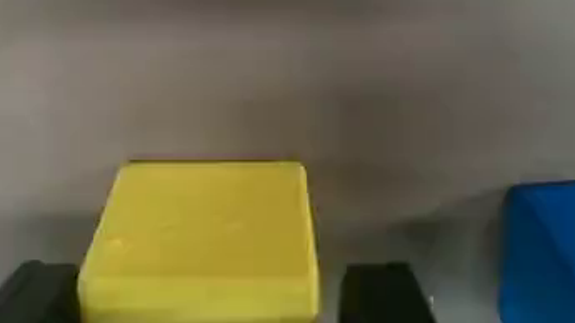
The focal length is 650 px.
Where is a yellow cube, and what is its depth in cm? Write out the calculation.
Location: (199, 280)
Edge pixels: (82, 305), (317, 305)
Size in pixels = 317 - 82 = 235 px
Actual size ≈ 4.7 cm
Depth = focal length · actual size / size in pixels = 650 · 4.7 / 235 = 13.0 cm
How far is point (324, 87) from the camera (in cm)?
16.3
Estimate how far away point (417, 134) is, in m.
0.169
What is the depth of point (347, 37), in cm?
15.8
